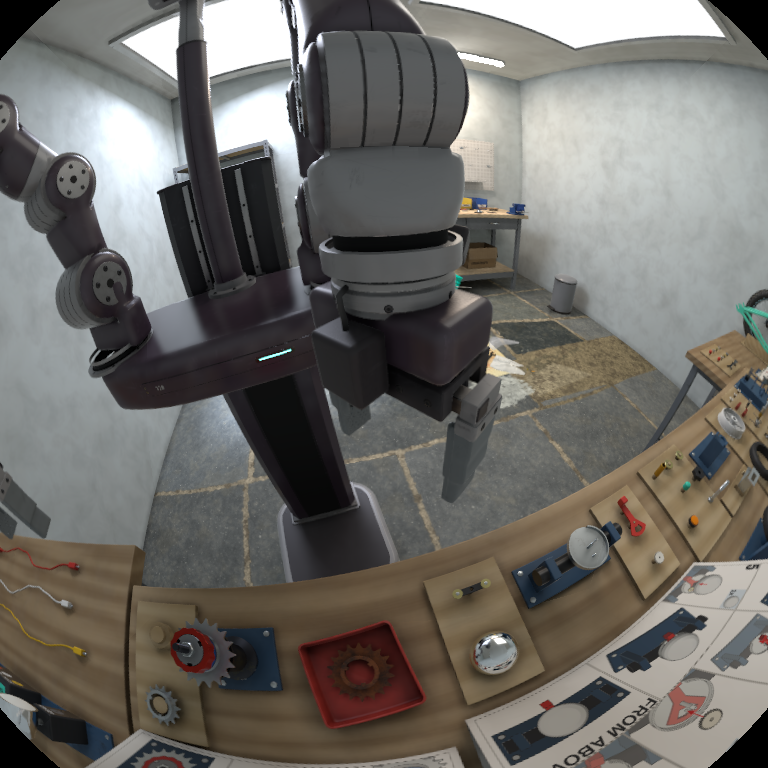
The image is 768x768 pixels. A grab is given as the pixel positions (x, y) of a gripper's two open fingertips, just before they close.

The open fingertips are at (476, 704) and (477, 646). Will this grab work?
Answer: No

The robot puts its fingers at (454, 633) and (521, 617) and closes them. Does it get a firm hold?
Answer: No

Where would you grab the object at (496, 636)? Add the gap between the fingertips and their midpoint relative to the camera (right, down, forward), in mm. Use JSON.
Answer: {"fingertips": [[492, 682], [493, 623]], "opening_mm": 77, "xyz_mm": [126, 310, 235]}

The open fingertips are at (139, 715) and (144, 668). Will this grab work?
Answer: No

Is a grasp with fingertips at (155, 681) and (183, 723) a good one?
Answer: Yes

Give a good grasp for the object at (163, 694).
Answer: [[160, 678], [174, 730]]

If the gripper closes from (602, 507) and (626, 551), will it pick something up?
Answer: No

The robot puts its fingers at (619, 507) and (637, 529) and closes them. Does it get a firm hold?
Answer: No

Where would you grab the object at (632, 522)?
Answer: [[614, 498], [642, 538]]

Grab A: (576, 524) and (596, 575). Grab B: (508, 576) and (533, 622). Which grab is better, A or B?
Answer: A

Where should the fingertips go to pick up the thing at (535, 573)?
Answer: [[561, 540], [601, 571]]

